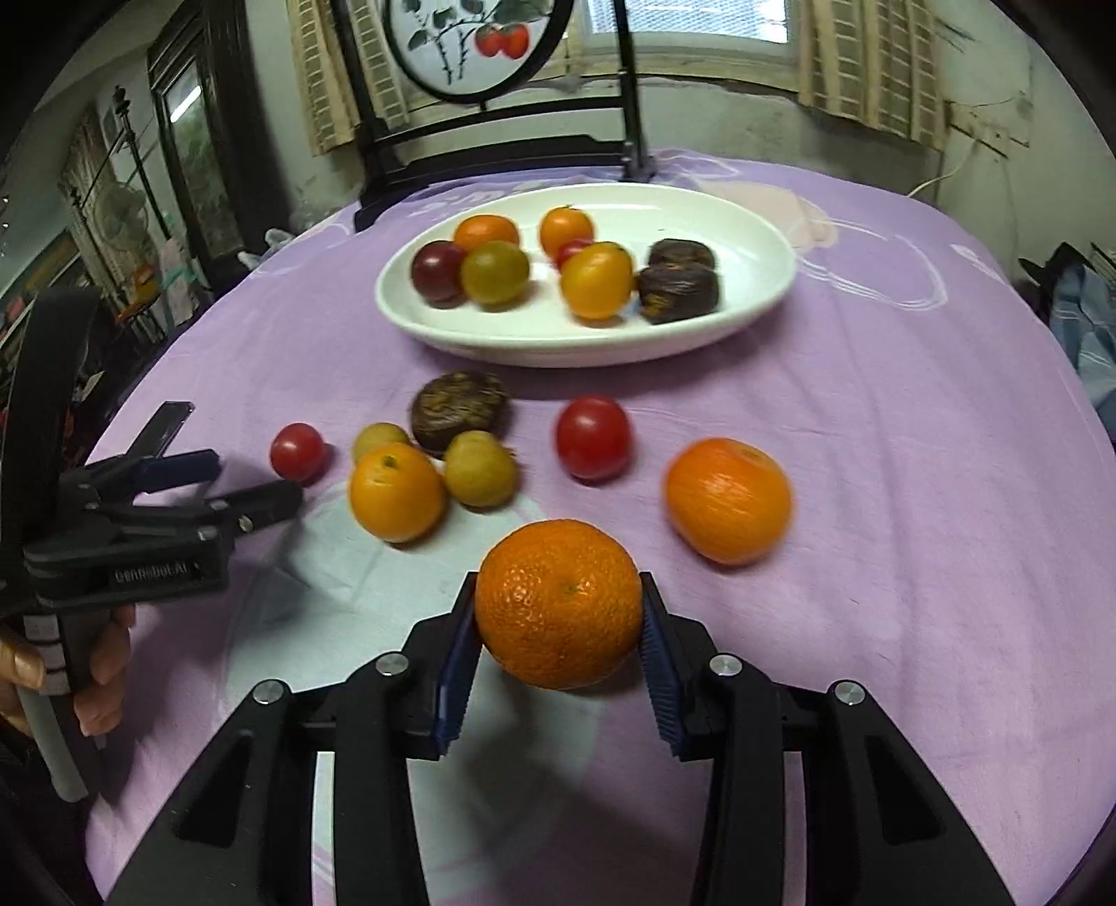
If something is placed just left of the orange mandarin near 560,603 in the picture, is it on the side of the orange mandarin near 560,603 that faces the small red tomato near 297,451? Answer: Yes
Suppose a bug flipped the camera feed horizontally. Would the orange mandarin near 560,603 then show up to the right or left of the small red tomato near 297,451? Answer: Left
